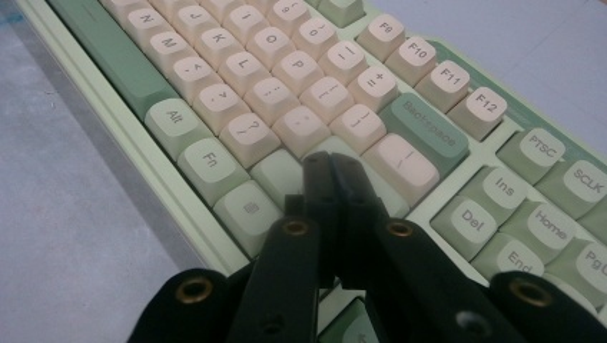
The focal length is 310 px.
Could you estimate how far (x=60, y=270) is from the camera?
0.366 feet

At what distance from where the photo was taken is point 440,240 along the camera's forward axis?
0.110 meters

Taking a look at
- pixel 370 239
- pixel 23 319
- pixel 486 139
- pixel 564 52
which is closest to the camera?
pixel 370 239

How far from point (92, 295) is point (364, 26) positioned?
0.541 feet

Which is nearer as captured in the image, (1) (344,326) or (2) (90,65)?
(1) (344,326)

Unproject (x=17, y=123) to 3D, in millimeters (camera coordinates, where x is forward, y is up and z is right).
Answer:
(137, 21, -127)

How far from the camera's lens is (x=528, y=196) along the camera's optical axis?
0.392 ft

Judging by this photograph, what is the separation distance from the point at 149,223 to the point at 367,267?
90 millimetres

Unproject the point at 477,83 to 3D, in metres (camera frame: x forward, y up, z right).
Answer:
(0.144, 0.041, 0.081)

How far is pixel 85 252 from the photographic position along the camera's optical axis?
11.6 centimetres

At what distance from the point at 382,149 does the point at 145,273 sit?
0.330 feet

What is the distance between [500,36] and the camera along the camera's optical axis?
0.224m

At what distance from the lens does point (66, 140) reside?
137 millimetres

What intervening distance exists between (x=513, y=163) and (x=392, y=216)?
6.2 cm

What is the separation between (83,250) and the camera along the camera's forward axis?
0.380ft

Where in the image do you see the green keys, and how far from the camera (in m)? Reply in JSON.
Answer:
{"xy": [282, 173], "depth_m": 0.110}

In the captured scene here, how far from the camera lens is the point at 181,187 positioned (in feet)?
0.363

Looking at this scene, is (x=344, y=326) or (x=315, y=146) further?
(x=315, y=146)
